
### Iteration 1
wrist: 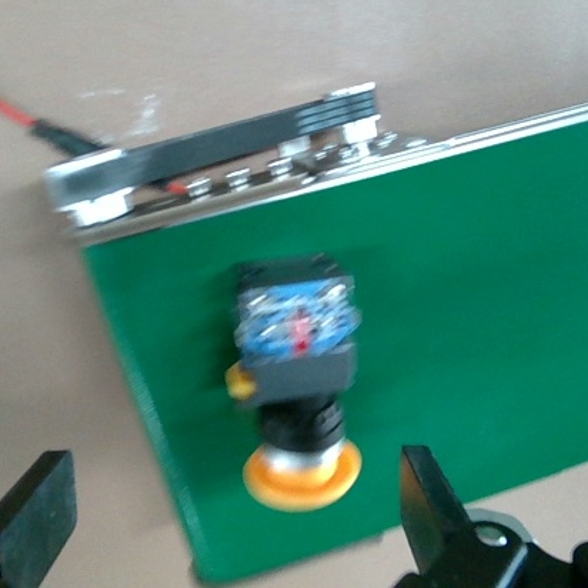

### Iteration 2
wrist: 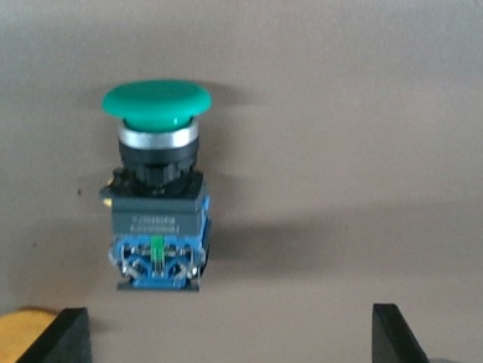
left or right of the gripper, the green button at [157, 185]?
Left
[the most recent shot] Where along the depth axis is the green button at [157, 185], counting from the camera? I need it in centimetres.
17.5 centimeters
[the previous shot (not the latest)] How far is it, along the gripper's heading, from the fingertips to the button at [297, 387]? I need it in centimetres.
1.7 centimeters
